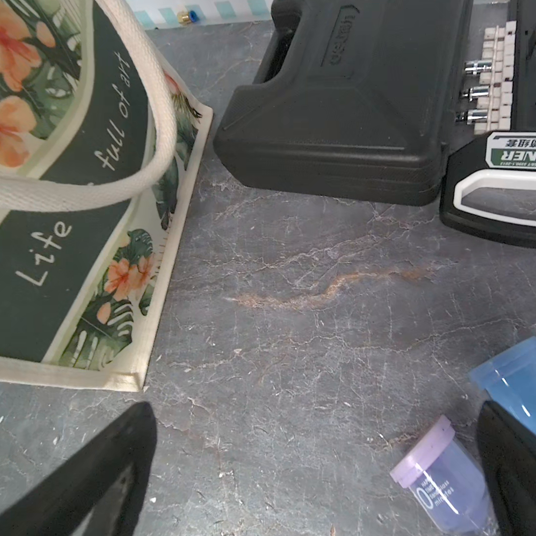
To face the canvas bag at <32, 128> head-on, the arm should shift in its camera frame up.
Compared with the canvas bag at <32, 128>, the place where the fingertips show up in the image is lower.
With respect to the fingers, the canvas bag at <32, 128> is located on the left.
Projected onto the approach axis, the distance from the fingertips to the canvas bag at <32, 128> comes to 0.129m.
